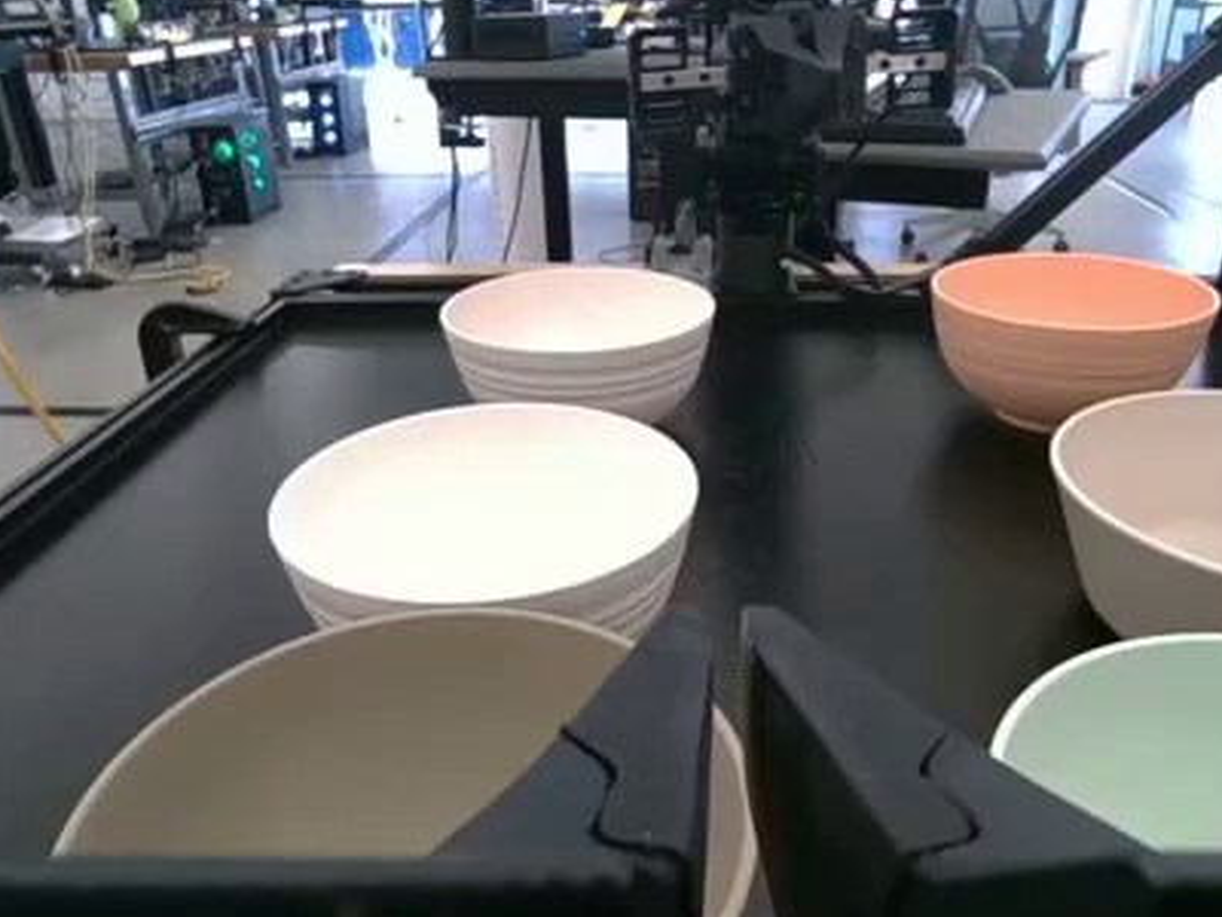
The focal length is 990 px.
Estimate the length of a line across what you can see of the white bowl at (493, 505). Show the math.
True span ~ 14.8 cm
Opposite edges: (270, 514), (691, 508)
Span in pixels = sqrt((691 - 270)**2 + (514 - 508)**2) = 421 px
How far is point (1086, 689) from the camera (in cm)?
27.2
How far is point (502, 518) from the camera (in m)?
0.412
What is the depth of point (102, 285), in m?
4.084
